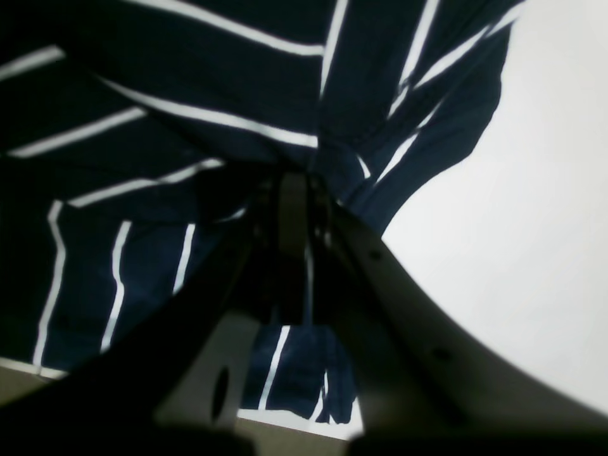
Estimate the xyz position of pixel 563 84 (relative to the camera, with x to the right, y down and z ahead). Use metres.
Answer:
(0.115, -0.063, 0.153)

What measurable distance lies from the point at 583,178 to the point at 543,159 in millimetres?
26

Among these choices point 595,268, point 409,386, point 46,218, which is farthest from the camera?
point 595,268

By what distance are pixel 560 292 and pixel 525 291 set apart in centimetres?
2.2

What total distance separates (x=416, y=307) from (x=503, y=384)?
1.8 centimetres

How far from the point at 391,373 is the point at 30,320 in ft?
0.515

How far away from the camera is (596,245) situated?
0.184 m

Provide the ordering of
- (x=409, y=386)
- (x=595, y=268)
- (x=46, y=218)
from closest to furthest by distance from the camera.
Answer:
(x=409, y=386) < (x=46, y=218) < (x=595, y=268)

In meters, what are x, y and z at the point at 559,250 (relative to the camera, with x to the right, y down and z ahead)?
(0.134, 0.012, 0.183)

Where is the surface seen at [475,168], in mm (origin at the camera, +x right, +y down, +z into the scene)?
(80, -27, 162)

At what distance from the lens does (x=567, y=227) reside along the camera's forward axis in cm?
17.9

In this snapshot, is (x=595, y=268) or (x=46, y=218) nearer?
(x=46, y=218)

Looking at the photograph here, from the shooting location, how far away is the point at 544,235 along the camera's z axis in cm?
17.9

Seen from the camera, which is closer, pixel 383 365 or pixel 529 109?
pixel 383 365

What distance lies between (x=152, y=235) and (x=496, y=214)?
0.526ft

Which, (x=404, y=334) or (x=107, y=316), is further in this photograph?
(x=107, y=316)

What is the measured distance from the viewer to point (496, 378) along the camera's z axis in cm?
5.2

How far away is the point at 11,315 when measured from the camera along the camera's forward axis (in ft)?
0.476

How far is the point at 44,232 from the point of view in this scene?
0.452 feet

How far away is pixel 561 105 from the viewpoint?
15.6cm

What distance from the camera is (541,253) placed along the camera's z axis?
0.183 metres

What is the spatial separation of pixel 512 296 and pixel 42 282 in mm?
228

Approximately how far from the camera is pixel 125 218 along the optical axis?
140 mm
